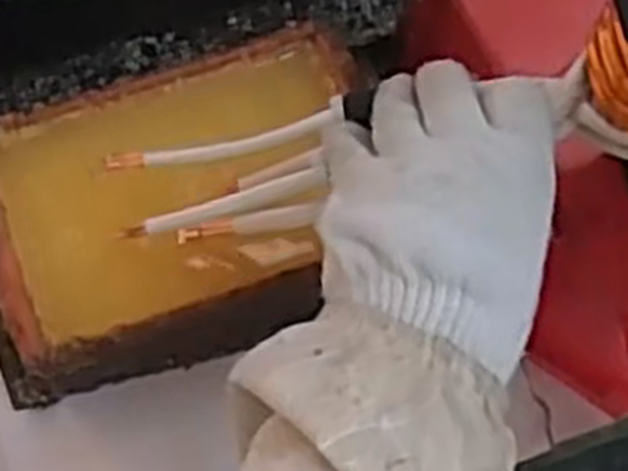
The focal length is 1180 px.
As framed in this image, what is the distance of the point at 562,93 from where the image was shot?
48.3 cm

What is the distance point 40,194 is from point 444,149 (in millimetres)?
220

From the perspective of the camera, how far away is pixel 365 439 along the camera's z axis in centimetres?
36.9

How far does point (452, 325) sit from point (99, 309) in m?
0.20

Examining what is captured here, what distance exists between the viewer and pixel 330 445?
0.37m

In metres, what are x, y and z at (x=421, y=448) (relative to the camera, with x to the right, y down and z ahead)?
(0.033, 0.065, 0.377)

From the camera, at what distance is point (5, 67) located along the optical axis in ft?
2.14

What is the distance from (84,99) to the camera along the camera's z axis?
0.58 meters

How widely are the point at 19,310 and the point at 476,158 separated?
22.6 cm

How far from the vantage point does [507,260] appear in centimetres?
41.3

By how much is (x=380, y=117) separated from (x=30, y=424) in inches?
9.41

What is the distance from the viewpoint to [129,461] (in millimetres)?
568

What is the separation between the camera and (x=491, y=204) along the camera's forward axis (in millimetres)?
419

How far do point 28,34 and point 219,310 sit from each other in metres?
0.22

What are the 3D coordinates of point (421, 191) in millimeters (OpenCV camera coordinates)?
(38, -16, 424)

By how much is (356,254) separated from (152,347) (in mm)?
155

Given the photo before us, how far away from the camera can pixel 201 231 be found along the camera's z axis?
56.0cm

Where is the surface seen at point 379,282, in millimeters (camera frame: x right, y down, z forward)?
(22, 16, 412)
